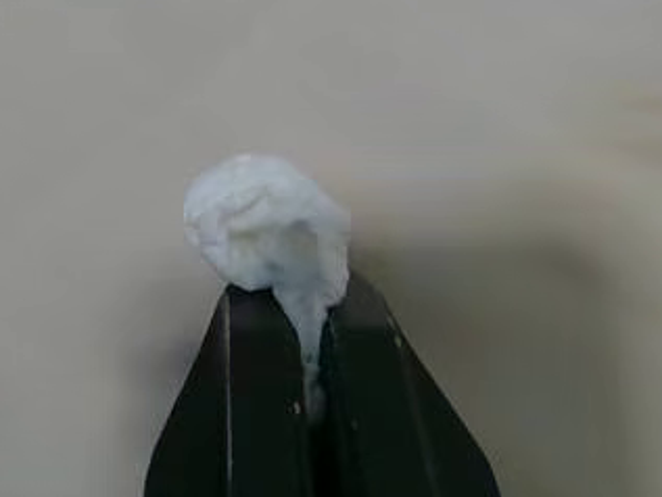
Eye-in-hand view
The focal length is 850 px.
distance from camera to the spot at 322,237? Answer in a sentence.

Looking through the camera, the spot at 322,237 is about 8.9cm away.

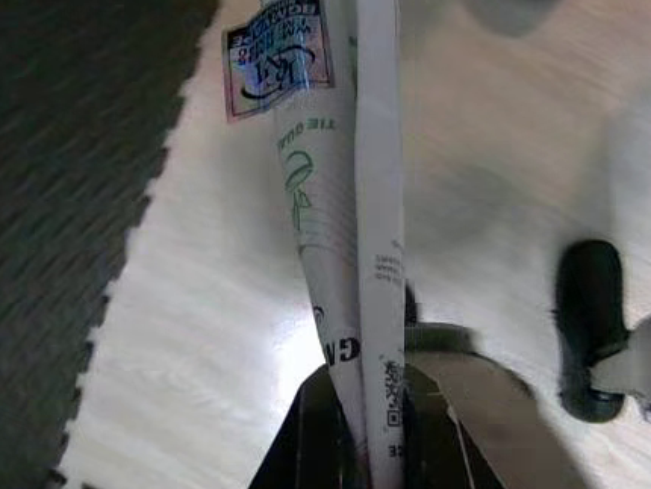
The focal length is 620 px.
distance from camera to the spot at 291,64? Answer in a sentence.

Looking through the camera, the spot at 291,64 is about 10.6cm away.

